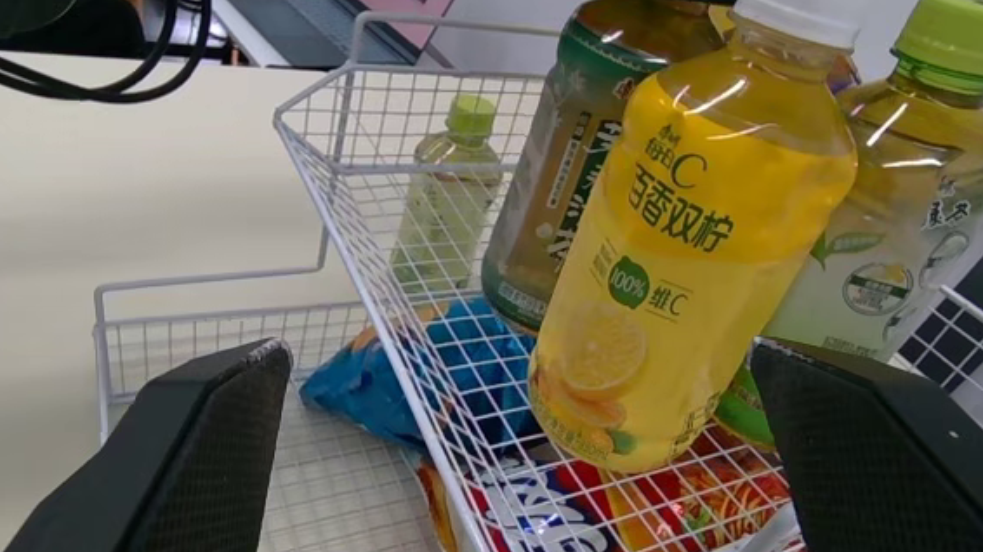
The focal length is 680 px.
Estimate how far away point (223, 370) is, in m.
0.079
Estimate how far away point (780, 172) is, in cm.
16.3
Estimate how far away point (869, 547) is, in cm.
7.4
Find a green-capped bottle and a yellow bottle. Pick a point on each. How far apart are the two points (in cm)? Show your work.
Green-capped bottle: pixel (933, 153), depth ~ 18.3 cm
Yellow bottle: pixel (730, 170), depth ~ 16.3 cm
Offset in the image plane ~ 6.4 cm
Depth offset = 18.3 - 16.3 = 2.0 cm
Distance = sqrt(offset in the image plane**2 + depth offset**2) = sqrt(6.4**2 + 2.0**2) = 6.7 cm
